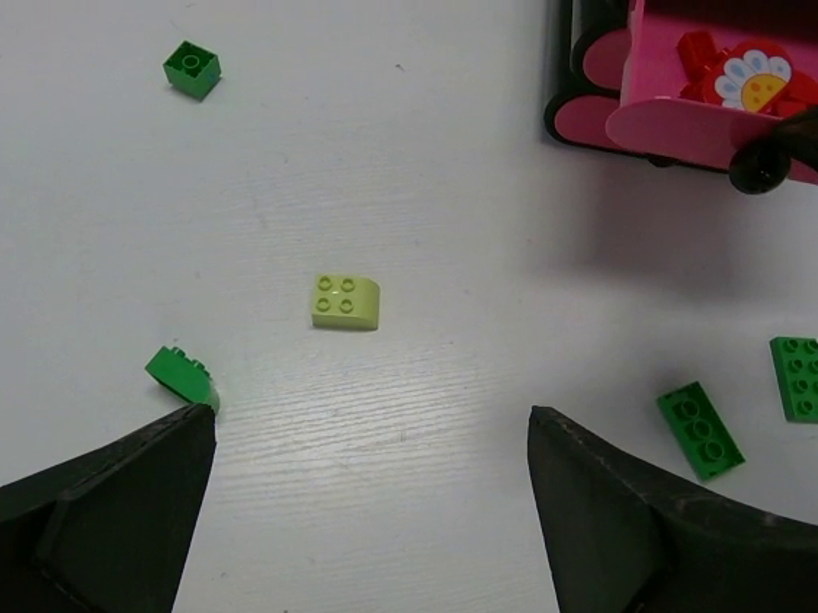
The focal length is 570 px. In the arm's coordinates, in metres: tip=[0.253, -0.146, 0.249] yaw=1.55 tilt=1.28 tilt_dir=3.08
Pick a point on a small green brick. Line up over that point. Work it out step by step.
Small green brick: at (804, 395)
Going straight down, the gripper lands at: (338, 520)
Error right in the picture ≈ 0.337 m
Error up in the picture ≈ 0.089 m
Picture right, in the arm's axes = (cos(yaw), sin(yaw)) = (cos(1.55), sin(1.55)) = (0.021, 1.000)
Picture up, in the arm's axes = (-sin(yaw), cos(yaw)) = (-1.000, 0.021)
Move = error right × picture right + error up × picture up = 0.337 × (0.021, 1.000) + 0.089 × (-1.000, 0.021) = (-0.082, 0.339) m
New position = tip + move = (0.253, -0.146) + (-0.082, 0.339) = (0.171, 0.193) m
Distance to move = √((-0.082)² + 0.339²) = 0.349 m
Lined up already (within 0.02 m)? 0.349 ≥ 0.02, so no
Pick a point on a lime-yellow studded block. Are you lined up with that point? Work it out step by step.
Lime-yellow studded block: at (346, 301)
Going straight down, the gripper lands at: (338, 520)
Error right in the picture ≈ 0.000 m
Error up in the picture ≈ 0.145 m
Picture right, in the arm's axes = (cos(yaw), sin(yaw)) = (cos(1.55), sin(1.55)) = (0.021, 1.000)
Picture up, in the arm's axes = (-sin(yaw), cos(yaw)) = (-1.000, 0.021)
Move = error right × picture right + error up × picture up = 0.000 × (0.021, 1.000) + 0.145 × (-1.000, 0.021) = (-0.145, 0.003) m
New position = tip + move = (0.253, -0.146) + (-0.145, 0.003) = (0.108, -0.143) m
Distance to move = √((-0.145)² + 0.003²) = 0.145 m
Lined up (within 0.02 m)? 0.145 ≥ 0.02, so no
